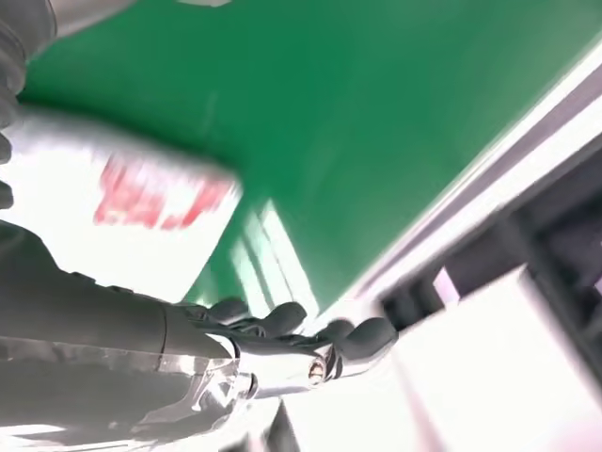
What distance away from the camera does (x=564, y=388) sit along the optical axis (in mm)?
2635

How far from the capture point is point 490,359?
2.927 m

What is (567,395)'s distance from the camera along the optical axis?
2623 mm

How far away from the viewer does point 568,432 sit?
2609 millimetres

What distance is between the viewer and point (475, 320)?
9.906 ft

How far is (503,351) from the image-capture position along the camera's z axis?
9.438 ft

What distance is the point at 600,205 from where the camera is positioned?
2733 millimetres
